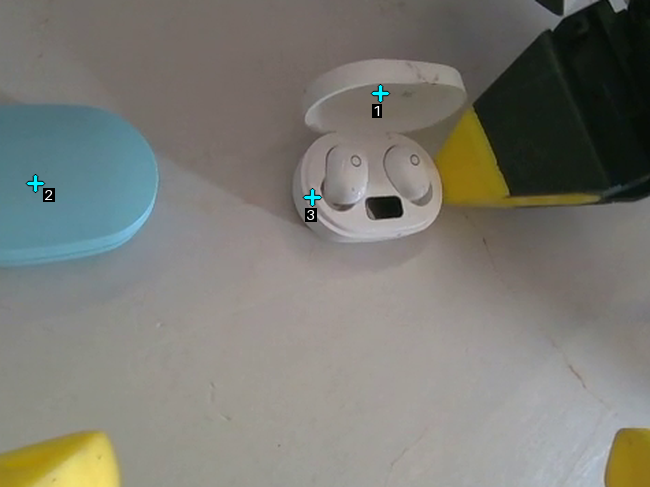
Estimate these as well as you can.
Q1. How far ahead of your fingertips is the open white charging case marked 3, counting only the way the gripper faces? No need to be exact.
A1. 0.11 meters

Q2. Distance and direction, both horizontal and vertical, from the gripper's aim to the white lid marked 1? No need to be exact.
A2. right: 0.01 meters, up: 0.04 meters

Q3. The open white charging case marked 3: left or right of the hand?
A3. left

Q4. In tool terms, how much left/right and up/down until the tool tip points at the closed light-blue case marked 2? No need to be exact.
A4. left: 0.08 meters, up: 0.03 meters

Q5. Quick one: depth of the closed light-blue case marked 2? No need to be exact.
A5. 0.14 meters

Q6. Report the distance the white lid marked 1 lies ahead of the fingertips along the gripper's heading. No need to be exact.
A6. 0.11 meters

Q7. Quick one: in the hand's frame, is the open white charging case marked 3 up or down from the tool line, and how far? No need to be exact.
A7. up: 0.01 meters

